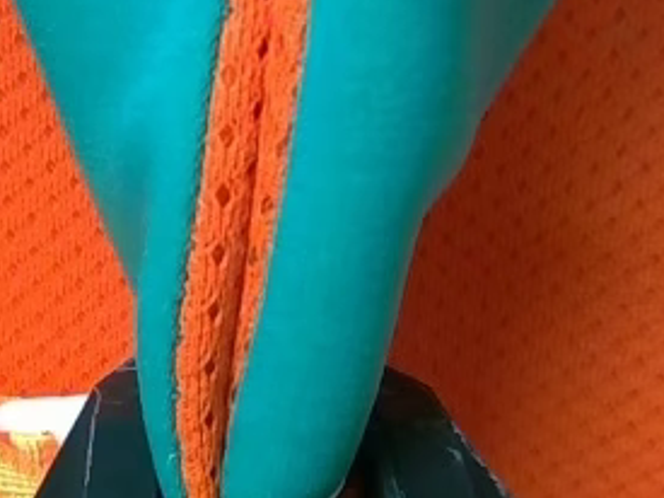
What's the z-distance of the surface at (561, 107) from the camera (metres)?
0.110 m.
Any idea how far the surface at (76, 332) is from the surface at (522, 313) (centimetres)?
5.8 cm.
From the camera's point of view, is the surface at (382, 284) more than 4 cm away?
Yes.
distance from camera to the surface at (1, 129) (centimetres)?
11.8 cm.
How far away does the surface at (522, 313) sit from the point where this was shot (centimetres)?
12.1 cm.
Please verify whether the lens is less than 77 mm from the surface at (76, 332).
No.
